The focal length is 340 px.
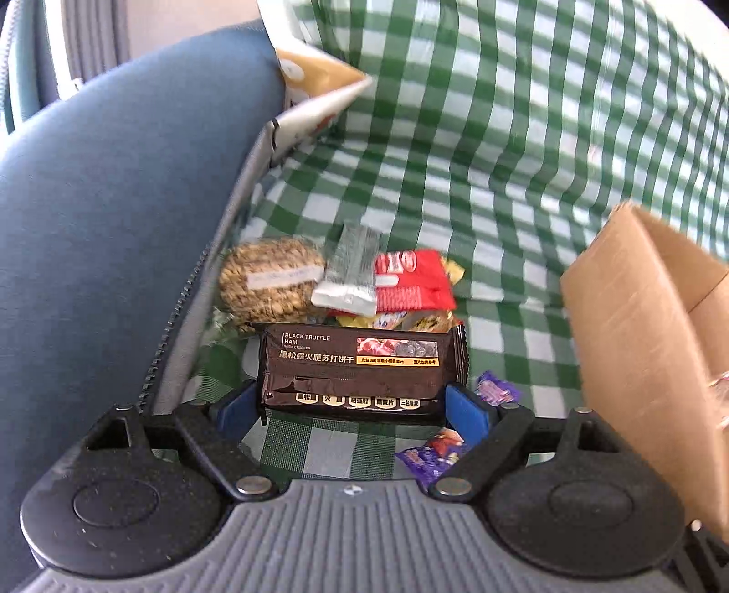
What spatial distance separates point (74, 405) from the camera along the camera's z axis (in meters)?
0.105

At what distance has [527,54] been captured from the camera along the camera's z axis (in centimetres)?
32.2

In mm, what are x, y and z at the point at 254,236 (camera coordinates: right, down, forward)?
(-92, -62, 296)

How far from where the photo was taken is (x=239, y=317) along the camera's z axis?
21.4 cm

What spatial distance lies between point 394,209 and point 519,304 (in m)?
0.163

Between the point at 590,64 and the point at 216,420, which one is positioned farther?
the point at 590,64

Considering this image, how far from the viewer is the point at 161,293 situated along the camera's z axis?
0.184 meters

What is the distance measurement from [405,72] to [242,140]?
0.226 metres

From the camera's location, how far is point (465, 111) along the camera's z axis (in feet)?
1.185

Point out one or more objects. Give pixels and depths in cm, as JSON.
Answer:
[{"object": "red packet", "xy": [413, 278], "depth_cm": 26.5}, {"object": "green checked cloth", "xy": [456, 160], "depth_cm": 43.7}, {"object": "blue cushion", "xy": [114, 205], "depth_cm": 13.5}, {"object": "dark brown cracker packet", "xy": [360, 372], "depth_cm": 13.7}, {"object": "round nut cake", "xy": [269, 283], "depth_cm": 22.6}, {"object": "silver packet", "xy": [349, 278], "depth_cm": 22.1}]

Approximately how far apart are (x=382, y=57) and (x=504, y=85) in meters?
0.161

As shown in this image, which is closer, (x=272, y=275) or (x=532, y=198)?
(x=272, y=275)

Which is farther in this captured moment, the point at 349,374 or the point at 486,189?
the point at 486,189

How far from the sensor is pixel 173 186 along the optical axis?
177 millimetres

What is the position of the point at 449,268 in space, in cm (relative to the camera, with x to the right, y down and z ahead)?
(8.5, -3.3, 29.8)

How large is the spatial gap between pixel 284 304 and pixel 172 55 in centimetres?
26.5

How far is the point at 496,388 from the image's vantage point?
0.243 metres

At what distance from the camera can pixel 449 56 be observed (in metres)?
0.316
